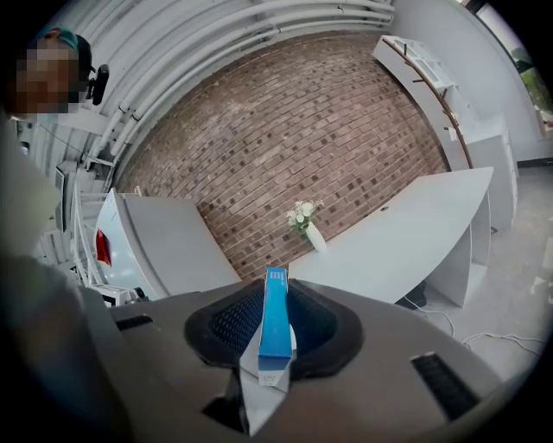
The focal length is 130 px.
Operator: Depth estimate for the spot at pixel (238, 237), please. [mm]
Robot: 906 mm
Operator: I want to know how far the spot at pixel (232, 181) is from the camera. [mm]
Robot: 866 mm
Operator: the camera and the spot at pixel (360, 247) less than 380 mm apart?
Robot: no
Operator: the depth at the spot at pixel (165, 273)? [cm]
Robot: 39.6 cm
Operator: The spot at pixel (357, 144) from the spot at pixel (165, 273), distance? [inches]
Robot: 50.8 in
